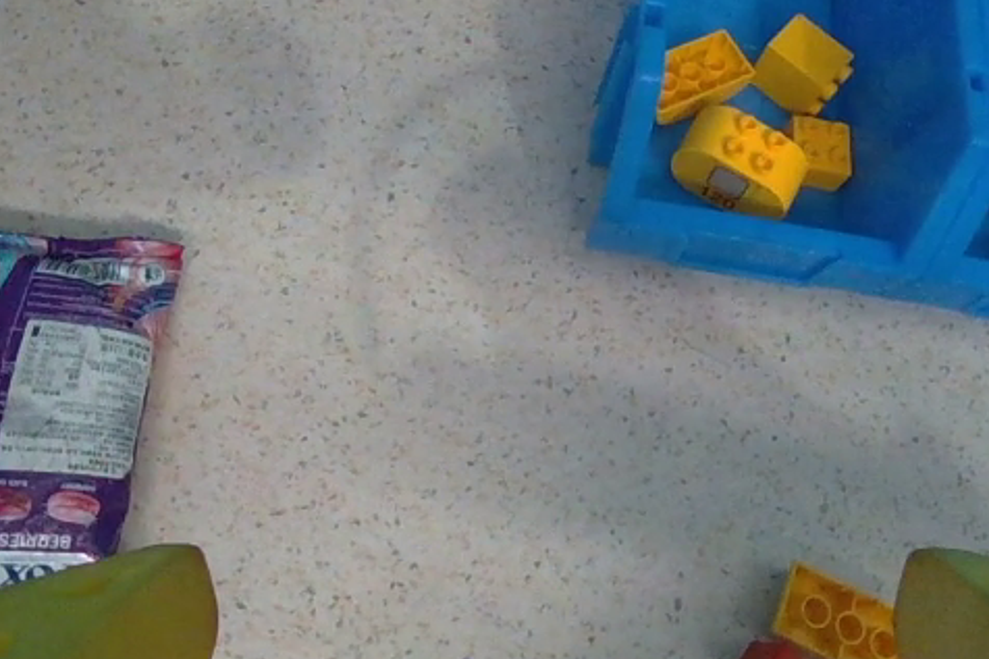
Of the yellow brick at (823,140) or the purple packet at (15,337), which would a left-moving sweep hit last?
The purple packet.
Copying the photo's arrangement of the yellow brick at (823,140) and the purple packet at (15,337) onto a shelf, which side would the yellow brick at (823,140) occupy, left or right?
Right.
